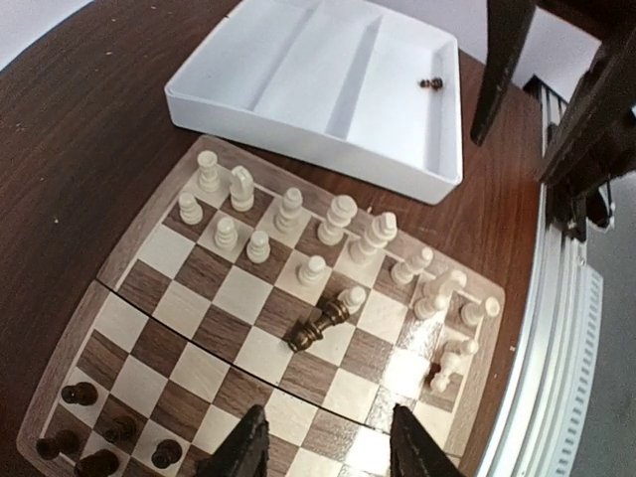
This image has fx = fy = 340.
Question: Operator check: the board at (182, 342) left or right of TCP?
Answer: Left.

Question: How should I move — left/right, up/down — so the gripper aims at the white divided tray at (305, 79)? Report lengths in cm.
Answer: 2.7 centimetres to the left and 11.5 centimetres up, then it's aligned.

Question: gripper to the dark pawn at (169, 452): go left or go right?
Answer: The dark pawn at (169, 452)? left.

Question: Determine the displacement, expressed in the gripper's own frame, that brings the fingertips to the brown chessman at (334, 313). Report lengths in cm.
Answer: Using the gripper's own axes, the move from the fingertips to the brown chessman at (334, 313) is 0.2 centimetres to the right, 3.5 centimetres down and 10.7 centimetres forward.

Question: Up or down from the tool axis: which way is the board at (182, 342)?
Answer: To aim directly at the board at (182, 342), the end effector must shift, in its own frame, down.

